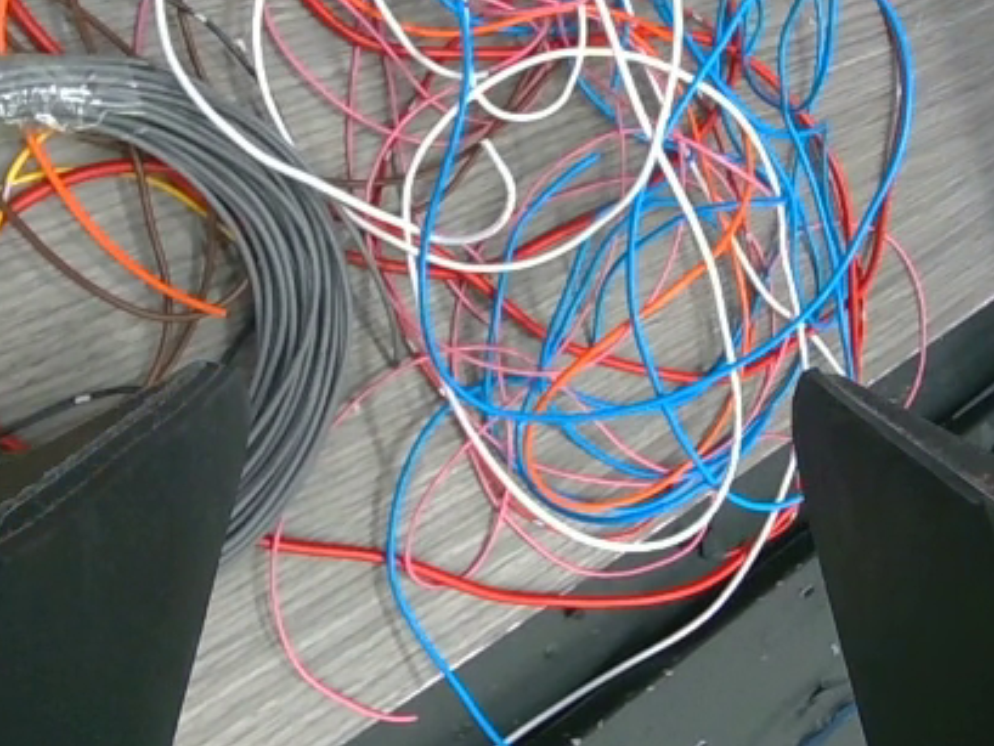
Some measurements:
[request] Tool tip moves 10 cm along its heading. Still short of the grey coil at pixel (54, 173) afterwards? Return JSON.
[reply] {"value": false}
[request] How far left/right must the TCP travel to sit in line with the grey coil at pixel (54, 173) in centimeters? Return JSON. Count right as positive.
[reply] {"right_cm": -9.8}
